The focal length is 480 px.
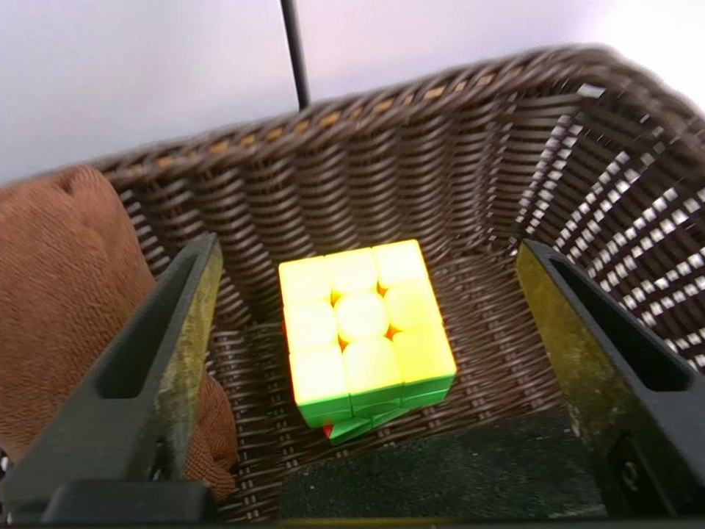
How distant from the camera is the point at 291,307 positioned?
0.560ft

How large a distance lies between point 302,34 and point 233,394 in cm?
15.6

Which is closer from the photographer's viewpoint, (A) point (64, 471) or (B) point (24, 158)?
(A) point (64, 471)

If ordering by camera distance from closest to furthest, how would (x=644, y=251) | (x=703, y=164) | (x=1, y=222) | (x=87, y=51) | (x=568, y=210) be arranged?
1. (x=1, y=222)
2. (x=87, y=51)
3. (x=703, y=164)
4. (x=644, y=251)
5. (x=568, y=210)

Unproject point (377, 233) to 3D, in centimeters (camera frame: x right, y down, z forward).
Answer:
(1.2, -1.5, 22.4)

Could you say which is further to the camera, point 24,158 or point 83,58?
point 24,158

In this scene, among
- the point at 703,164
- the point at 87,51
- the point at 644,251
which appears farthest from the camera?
the point at 644,251

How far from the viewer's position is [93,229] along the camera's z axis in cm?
12.0

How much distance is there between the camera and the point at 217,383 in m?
0.200

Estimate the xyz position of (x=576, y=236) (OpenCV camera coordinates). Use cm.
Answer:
(10.1, -1.3, 21.7)

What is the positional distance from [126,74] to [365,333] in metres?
0.116

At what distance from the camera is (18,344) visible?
114 millimetres

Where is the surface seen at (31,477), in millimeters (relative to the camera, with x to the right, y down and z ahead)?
(-42, 28, 59)

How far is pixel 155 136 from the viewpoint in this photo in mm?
171

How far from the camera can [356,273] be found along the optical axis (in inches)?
6.97

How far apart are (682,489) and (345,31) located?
15.2 centimetres

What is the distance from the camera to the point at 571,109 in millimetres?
193

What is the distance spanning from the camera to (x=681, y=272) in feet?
0.575

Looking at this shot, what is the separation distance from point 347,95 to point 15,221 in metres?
0.119

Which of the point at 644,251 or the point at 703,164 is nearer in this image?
the point at 703,164

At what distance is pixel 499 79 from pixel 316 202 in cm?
8.4

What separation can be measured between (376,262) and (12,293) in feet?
0.377

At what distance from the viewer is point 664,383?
8.4cm
